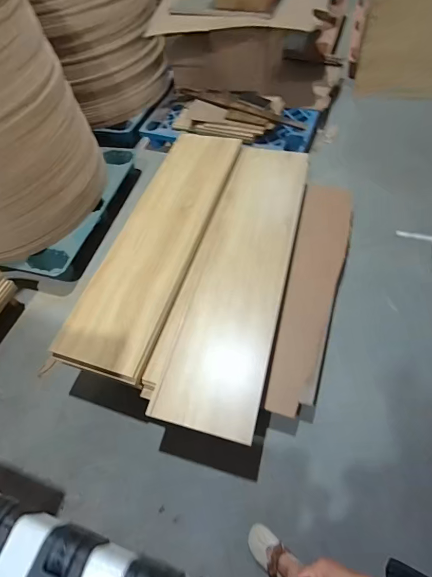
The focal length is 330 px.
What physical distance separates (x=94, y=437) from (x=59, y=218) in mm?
1058

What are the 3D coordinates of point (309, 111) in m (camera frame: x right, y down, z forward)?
(0.548, -1.040, 1.960)

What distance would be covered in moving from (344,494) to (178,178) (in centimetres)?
153.0

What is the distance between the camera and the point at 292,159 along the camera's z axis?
1.599m

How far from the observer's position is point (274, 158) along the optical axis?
162.3 cm

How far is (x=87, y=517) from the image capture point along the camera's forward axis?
113.2cm

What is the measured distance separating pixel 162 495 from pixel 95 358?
540 millimetres

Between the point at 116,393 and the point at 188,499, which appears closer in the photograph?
the point at 188,499

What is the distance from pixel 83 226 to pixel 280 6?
5.043 feet

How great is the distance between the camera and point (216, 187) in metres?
1.609

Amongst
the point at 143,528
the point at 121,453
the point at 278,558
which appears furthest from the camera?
the point at 121,453

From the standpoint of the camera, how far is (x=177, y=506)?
1.131m

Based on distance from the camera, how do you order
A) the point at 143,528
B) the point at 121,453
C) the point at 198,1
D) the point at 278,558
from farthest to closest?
the point at 198,1 → the point at 121,453 → the point at 143,528 → the point at 278,558

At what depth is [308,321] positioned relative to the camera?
129.0 cm

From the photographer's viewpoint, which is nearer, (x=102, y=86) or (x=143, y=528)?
(x=143, y=528)

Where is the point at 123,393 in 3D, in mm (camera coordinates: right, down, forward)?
(-395, 444, 1378)

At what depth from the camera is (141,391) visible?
46.87 inches

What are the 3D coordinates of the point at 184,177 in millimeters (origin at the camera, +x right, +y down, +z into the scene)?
(-165, -566, 1690)

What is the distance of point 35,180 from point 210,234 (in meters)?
0.877

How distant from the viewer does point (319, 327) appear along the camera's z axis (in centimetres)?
127.2

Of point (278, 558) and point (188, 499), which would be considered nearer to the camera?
point (278, 558)

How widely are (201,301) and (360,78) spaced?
1889 millimetres

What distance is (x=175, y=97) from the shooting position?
223.3cm
